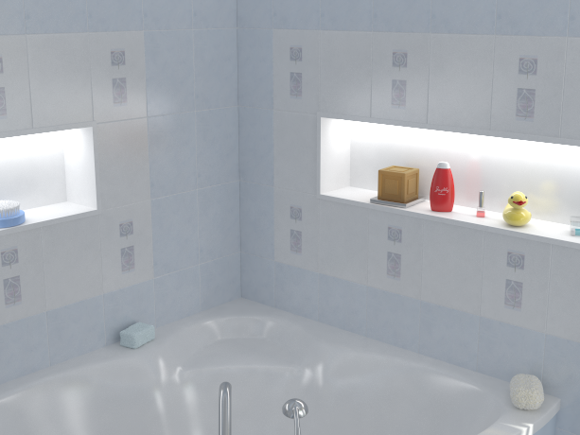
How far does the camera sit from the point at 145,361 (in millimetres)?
3264

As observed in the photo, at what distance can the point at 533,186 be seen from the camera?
3.01 m

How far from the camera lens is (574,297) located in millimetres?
2781

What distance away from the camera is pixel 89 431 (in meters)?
3.12

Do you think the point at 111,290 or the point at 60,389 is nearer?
the point at 60,389

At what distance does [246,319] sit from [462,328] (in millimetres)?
999

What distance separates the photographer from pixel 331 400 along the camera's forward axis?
10.7 feet

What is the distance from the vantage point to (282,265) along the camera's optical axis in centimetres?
367

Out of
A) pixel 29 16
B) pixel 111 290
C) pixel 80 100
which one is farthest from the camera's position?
pixel 111 290

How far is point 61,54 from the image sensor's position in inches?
117

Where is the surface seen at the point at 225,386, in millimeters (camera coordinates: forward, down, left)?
(2534, 508, 193)

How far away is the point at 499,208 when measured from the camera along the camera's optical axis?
10.2 ft

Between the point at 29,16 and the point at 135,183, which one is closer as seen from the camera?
the point at 29,16

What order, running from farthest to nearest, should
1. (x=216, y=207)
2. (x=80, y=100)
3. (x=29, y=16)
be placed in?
(x=216, y=207) → (x=80, y=100) → (x=29, y=16)

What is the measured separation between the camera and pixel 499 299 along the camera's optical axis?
298cm

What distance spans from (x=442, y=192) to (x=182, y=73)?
1152mm

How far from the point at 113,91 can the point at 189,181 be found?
1.79 feet

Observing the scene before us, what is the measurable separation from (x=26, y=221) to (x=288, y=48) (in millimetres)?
1239

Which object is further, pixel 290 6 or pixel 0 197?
pixel 290 6

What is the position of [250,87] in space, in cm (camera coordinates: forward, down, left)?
(360, -56, 17)

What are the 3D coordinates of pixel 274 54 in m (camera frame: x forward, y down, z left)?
(3.47, -0.68, 0.06)

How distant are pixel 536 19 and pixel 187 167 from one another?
60.3 inches

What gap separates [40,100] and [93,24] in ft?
1.15
